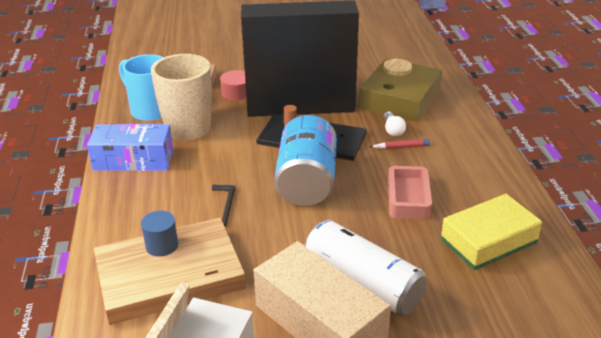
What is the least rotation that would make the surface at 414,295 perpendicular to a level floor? approximately 0°
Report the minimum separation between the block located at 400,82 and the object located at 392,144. approximately 6cm
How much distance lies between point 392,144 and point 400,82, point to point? approximately 14cm
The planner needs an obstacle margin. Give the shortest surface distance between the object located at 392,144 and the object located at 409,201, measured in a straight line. approximately 7cm
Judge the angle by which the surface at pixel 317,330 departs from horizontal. approximately 90°
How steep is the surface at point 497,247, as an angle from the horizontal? approximately 89°
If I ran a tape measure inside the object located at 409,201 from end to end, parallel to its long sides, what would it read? approximately 7cm
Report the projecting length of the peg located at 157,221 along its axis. approximately 4cm
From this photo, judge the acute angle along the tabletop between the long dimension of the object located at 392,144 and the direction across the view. approximately 7°
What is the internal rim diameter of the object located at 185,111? approximately 7cm
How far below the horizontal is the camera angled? approximately 36°
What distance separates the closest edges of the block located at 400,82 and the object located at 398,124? approximately 2cm
